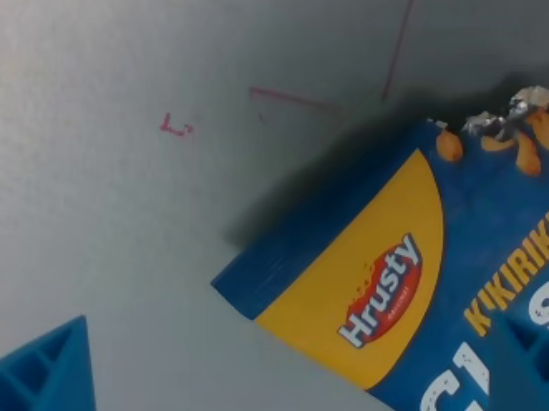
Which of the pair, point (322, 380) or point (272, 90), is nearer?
point (272, 90)

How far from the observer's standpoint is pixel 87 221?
40.0cm

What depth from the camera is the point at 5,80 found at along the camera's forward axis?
380mm

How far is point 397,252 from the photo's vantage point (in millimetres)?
379

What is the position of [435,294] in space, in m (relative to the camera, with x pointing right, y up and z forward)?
(0.062, -0.034, 0.386)

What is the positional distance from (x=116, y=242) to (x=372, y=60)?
0.405 ft

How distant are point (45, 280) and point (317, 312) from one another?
113 millimetres

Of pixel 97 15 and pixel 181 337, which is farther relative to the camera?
pixel 181 337

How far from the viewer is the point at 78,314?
415 mm

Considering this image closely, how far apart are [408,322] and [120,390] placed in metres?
0.13

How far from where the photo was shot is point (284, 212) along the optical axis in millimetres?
400

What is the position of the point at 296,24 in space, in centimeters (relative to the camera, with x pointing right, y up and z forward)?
(0.8, 6.6, 37.3)

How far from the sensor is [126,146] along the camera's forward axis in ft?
1.28

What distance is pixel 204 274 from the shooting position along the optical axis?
0.41 meters

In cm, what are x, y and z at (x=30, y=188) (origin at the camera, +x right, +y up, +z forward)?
(-9.5, 0.7, 39.5)

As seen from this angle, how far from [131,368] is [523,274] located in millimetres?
167

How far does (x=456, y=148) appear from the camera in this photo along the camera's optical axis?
37.0cm

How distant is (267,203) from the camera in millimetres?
398

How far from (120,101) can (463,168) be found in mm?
130

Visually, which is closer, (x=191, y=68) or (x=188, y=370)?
(x=191, y=68)
